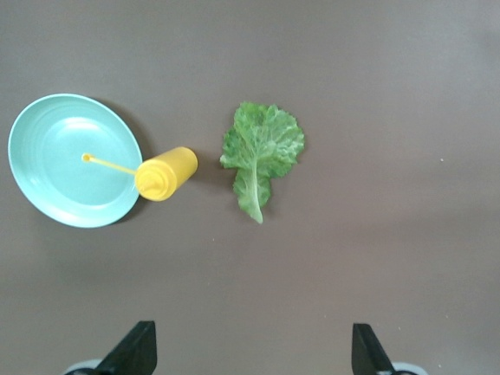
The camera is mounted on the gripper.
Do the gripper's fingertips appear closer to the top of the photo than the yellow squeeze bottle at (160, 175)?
no
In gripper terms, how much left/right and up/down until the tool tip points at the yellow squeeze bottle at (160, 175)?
left: 119 millimeters and up: 73 millimeters
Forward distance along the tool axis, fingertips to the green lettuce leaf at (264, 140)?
344 millimeters
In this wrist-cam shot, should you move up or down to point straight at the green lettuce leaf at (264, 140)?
up
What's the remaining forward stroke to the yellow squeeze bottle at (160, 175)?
220 millimeters
